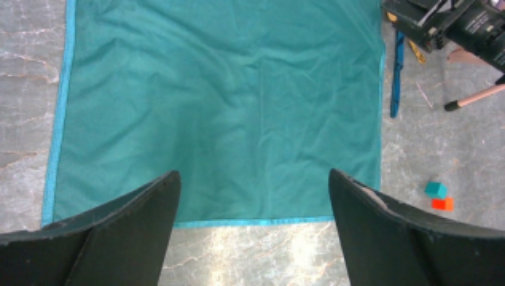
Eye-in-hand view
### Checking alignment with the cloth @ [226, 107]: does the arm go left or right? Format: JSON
{"answer": "left"}

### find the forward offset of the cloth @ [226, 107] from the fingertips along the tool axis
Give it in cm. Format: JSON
{"answer_cm": 17.9}

